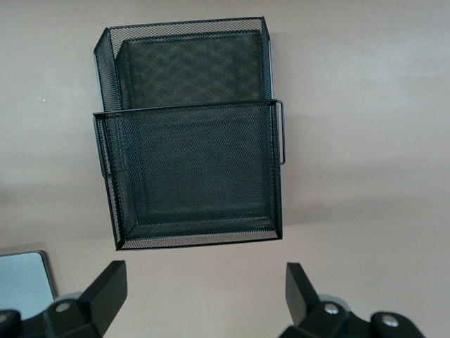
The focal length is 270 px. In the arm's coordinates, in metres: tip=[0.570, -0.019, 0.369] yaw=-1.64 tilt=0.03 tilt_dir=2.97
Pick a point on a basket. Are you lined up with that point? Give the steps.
Basket: at (190, 169)
Going straight down, the gripper lands at: (219, 172)
Offset right in the picture: about -0.058 m
Offset up in the picture: about 0.008 m
Picture right, in the arm's axes = (cos(yaw), sin(yaw)) = (cos(-1.64), sin(-1.64)) = (-0.069, -0.998)
Picture up, in the arm's axes = (-sin(yaw), cos(yaw)) = (0.998, -0.069)
Move = offset right * picture right + offset up * picture up = -0.058 * (-0.069, -0.998) + 0.008 * (0.998, -0.069) = (0.012, 0.057) m
New position = tip + move = (0.570, -0.019) + (0.012, 0.057) = (0.582, 0.038) m
Distance to move = sqrt(0.012^2 + 0.057^2) = 0.058 m
Lined up (within 0.02 m)? 0.058 >= 0.02, so no
